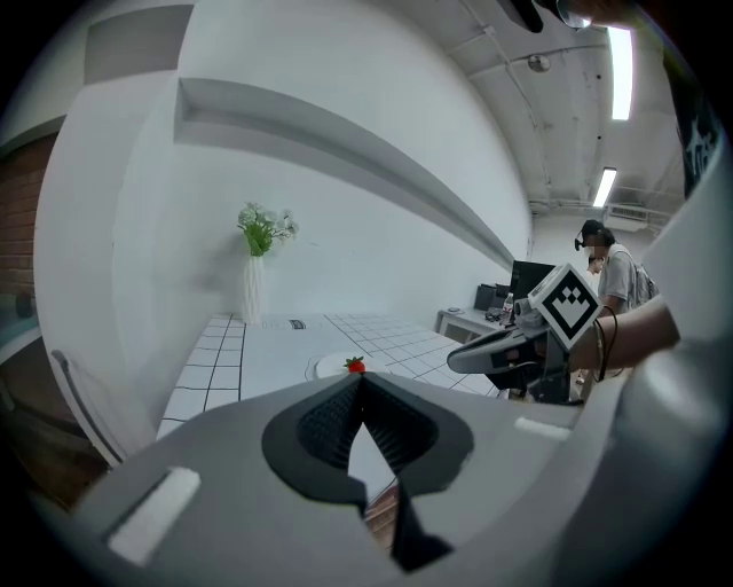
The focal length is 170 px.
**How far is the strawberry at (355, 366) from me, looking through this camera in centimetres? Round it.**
Approx. 34 centimetres.

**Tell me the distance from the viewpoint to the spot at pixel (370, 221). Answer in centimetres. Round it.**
Approx. 65 centimetres.

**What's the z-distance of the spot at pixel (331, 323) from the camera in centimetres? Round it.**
Approx. 58 centimetres.

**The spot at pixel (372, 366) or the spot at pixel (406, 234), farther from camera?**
The spot at pixel (406, 234).

